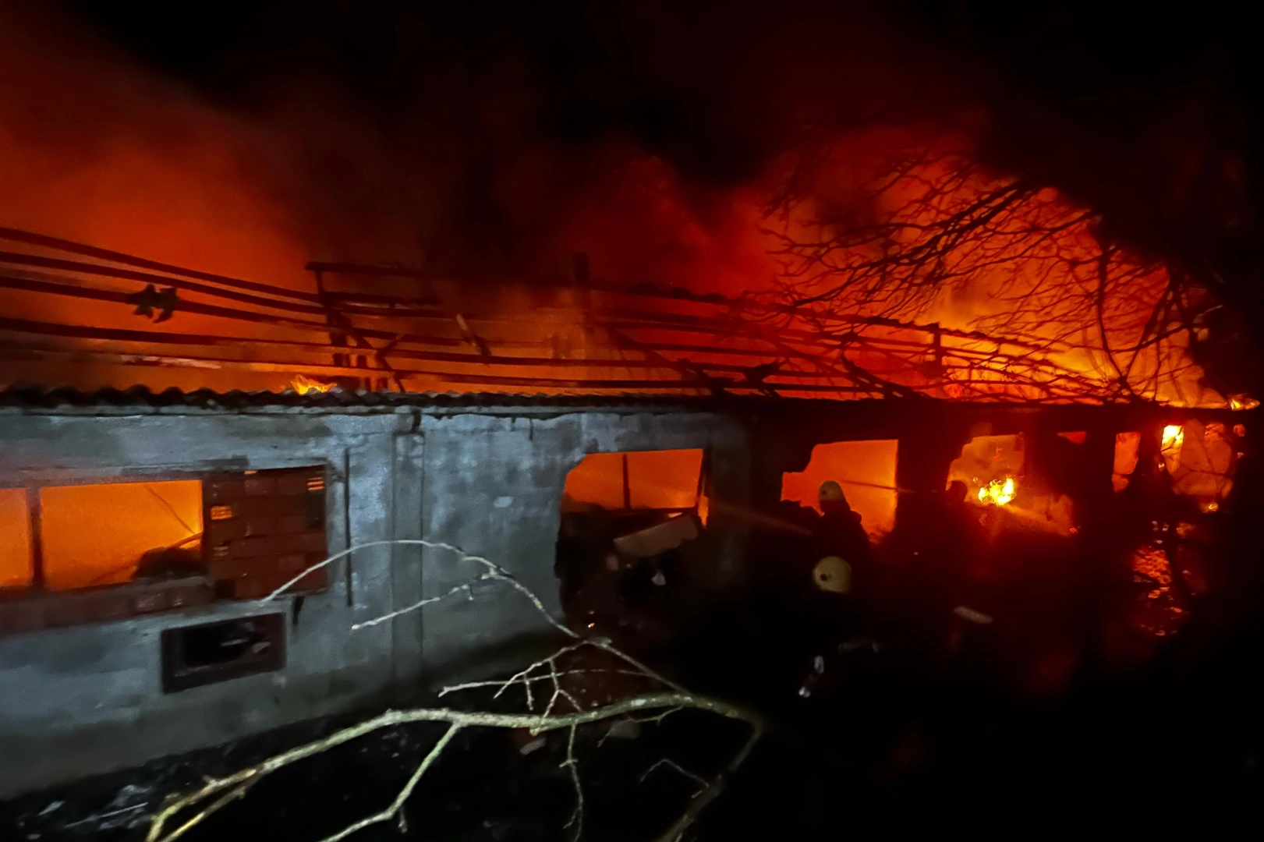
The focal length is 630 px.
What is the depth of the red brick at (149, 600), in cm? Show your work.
Edge pixels: (133, 604), (166, 599)
Physical span: about 33.2 cm
Span in pixels = sqrt((166 - 133)^2 + (604 - 599)^2) = 33 px
Depth = focal length * physical span / span in pixels = 630 * 33.2 / 33 = 633.8 cm
